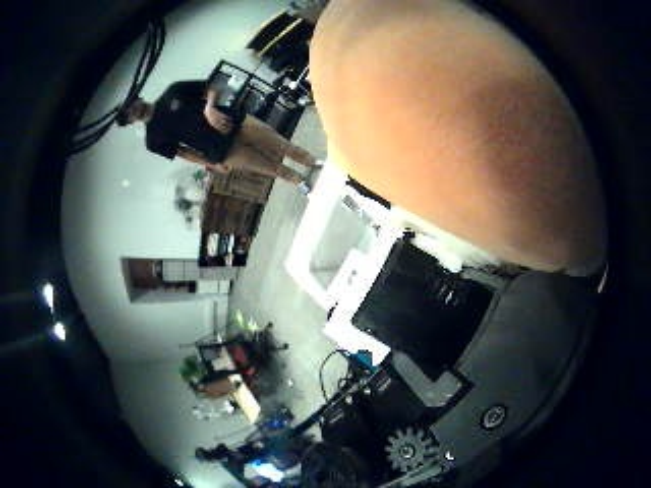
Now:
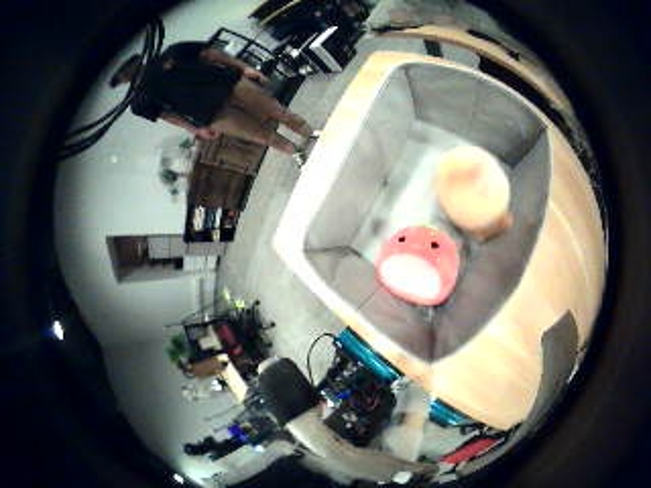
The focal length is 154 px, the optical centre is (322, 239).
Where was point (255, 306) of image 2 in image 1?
[268, 328]
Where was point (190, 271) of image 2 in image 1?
[203, 294]
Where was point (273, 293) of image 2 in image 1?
[286, 316]
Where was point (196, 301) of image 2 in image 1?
[209, 324]
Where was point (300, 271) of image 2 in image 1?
[312, 290]
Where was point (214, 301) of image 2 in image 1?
[227, 324]
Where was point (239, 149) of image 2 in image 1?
[249, 180]
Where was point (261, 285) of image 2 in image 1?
[274, 308]
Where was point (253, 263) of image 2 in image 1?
[265, 286]
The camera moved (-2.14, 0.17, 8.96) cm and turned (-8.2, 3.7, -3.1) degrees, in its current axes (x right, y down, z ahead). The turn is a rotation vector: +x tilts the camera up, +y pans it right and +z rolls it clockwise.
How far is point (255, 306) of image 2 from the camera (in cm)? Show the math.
Same point in image 1: (268, 328)
Lens distortion: too large to triangulate
Depth ≈ 197.0 cm
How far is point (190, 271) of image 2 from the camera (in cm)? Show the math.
Same point in image 1: (203, 294)
Lens distortion: too large to triangulate
Depth ≈ 235.3 cm
